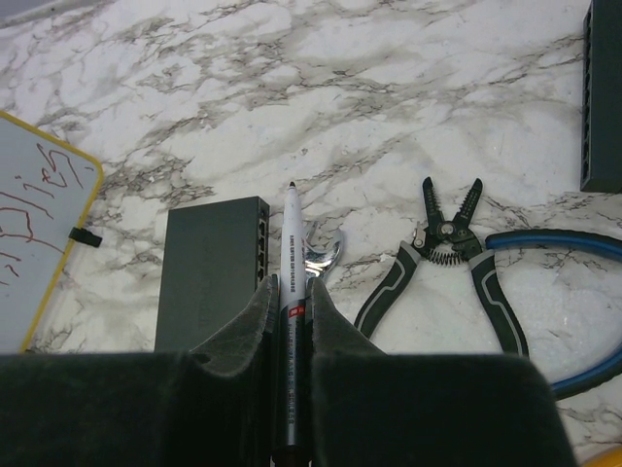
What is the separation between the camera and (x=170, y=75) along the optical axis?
1.553 feet

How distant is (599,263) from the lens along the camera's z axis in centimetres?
26.9

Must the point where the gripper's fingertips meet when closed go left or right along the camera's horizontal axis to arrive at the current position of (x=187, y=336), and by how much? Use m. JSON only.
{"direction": "left", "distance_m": 0.105}

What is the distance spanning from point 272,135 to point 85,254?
25.6 cm

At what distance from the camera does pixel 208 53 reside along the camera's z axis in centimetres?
46.3

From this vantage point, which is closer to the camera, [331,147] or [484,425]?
[484,425]

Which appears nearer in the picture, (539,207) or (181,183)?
(539,207)

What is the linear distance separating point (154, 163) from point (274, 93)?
0.161m

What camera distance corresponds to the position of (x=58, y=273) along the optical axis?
16.31 inches

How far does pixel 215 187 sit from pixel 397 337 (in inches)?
9.29

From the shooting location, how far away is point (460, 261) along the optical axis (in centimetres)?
29.8

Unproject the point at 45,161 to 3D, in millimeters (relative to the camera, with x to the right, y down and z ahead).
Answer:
(-275, -77, 385)

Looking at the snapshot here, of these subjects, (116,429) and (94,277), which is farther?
(94,277)

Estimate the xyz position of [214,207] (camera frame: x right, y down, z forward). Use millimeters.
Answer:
(-94, -27, 361)

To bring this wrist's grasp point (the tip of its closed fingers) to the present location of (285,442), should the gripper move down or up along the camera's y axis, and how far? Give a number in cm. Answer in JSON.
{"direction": "down", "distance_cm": 3.0}

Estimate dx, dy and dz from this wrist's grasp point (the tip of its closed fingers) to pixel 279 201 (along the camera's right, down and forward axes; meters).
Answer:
(-0.028, -0.053, 0.220)

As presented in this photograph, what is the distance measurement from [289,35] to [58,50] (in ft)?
1.286

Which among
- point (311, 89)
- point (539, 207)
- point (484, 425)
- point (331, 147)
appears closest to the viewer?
point (484, 425)

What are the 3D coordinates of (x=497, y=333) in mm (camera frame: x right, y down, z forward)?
(131, 70, 272)

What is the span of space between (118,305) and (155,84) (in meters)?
0.276

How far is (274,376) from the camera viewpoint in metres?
0.104

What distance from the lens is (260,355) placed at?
0.082 m

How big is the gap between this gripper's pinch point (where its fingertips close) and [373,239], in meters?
0.188

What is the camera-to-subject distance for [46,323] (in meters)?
0.423

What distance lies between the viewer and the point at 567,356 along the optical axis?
0.851 feet

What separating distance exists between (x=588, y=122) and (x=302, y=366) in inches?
11.74

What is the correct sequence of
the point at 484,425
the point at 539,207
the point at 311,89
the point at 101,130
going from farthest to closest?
1. the point at 101,130
2. the point at 311,89
3. the point at 539,207
4. the point at 484,425
